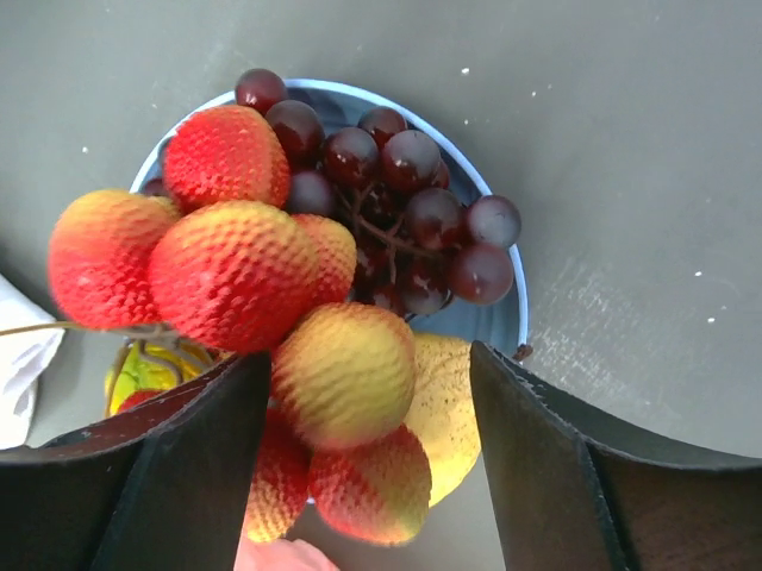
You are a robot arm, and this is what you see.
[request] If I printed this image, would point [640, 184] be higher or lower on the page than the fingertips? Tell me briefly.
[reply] In the image, point [640, 184] appears higher than the fingertips.
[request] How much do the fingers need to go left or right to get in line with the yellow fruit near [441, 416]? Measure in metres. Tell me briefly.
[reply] Just about 0.025 m to the right.
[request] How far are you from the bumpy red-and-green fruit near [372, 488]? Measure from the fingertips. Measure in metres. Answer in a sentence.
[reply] The bumpy red-and-green fruit near [372, 488] is 0.041 m away.
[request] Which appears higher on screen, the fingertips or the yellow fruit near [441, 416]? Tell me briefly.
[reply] In the 2D image, the fingertips appear higher than the yellow fruit near [441, 416].
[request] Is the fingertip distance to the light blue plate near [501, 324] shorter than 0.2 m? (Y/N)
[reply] Y
